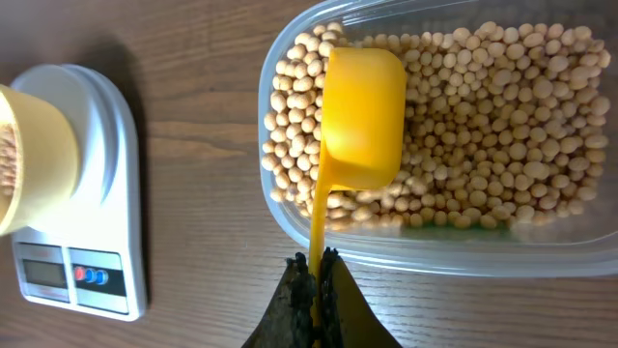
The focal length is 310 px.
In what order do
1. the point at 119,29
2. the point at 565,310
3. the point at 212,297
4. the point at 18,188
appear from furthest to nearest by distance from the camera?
the point at 119,29 → the point at 212,297 → the point at 18,188 → the point at 565,310

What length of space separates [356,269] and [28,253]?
314 millimetres

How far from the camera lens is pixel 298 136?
5.74 inches

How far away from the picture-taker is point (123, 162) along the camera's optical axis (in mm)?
251

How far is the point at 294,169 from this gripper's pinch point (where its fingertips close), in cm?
6.4

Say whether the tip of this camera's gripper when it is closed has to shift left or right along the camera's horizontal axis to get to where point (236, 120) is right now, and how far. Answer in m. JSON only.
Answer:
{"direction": "left", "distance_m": 0.053}

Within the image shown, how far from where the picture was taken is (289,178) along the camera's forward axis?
0.15m

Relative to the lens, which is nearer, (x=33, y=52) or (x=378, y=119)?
(x=378, y=119)

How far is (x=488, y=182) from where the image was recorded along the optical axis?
146 millimetres

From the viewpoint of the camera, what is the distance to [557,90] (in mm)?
135

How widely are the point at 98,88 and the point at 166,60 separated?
58mm

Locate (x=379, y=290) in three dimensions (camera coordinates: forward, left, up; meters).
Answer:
(0.203, -0.047, -0.077)

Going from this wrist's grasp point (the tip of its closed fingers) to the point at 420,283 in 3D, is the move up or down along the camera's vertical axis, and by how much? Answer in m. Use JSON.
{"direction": "down", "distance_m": 0.035}

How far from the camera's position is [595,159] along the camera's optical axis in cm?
13.2

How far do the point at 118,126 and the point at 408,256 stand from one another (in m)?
0.24

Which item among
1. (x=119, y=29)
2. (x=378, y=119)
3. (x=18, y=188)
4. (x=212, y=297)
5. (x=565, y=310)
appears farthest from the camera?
(x=119, y=29)

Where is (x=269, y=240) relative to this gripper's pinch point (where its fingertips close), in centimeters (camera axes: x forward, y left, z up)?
(13.6, 2.6, -1.5)

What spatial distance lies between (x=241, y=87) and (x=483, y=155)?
170 millimetres

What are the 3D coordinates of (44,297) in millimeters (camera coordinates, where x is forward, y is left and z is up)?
(298, 251, -120)

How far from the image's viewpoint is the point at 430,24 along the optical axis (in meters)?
0.14

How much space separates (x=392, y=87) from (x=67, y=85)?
259mm

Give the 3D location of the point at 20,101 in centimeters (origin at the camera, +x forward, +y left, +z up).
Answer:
(21.2, 19.5, 4.9)

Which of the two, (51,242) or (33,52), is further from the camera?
(33,52)

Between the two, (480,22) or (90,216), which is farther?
(90,216)

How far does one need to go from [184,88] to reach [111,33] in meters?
0.10

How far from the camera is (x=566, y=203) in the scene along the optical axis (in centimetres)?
13.7

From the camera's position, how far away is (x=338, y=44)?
14.2cm
